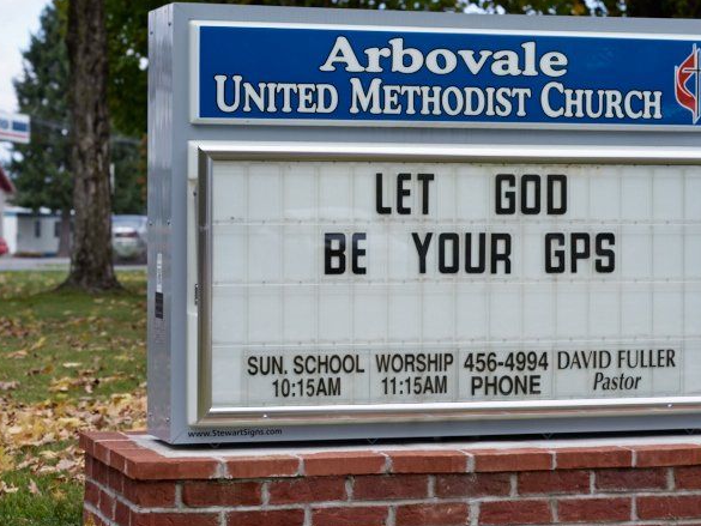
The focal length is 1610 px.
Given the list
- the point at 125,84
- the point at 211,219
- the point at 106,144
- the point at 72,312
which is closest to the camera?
the point at 211,219

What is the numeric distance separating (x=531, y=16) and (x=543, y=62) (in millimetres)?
216

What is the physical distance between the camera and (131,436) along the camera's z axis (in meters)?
7.00

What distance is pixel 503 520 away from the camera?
6613 mm

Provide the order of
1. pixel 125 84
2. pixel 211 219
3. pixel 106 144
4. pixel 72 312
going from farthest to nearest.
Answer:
pixel 125 84 > pixel 106 144 > pixel 72 312 > pixel 211 219

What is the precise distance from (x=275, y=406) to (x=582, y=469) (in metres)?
1.29

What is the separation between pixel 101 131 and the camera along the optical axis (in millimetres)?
28247

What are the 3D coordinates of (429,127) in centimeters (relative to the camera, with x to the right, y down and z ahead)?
(34, -57, 685)

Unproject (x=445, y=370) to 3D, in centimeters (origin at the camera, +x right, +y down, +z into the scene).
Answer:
(40, 46, 688)

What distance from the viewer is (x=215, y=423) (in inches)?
258

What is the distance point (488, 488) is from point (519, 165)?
55.2 inches

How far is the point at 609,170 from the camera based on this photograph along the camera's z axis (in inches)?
280

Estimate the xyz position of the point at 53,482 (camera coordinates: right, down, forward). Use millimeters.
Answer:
(-1547, 1141, 8409)

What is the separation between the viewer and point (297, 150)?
6648mm

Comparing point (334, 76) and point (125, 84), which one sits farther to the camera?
point (125, 84)

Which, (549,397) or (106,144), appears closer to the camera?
(549,397)

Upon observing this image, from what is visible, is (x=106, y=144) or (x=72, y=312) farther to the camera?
(x=106, y=144)

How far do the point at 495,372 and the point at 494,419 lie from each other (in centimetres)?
21

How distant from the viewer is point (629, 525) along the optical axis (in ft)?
22.1

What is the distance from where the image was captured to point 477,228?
6.98m

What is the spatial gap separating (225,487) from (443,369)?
113 centimetres

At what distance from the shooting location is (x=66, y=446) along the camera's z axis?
31.7 feet

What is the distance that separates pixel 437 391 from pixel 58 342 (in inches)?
464
